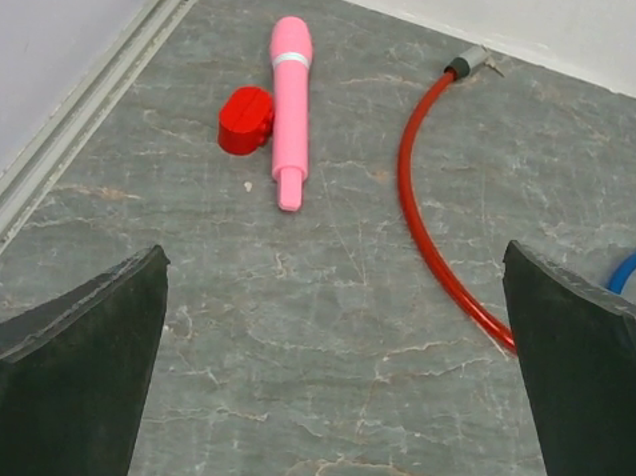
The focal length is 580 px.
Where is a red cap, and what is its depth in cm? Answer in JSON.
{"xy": [244, 123], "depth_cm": 52.0}
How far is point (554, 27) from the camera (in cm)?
70.2
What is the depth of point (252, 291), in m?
0.455
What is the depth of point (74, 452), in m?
0.095
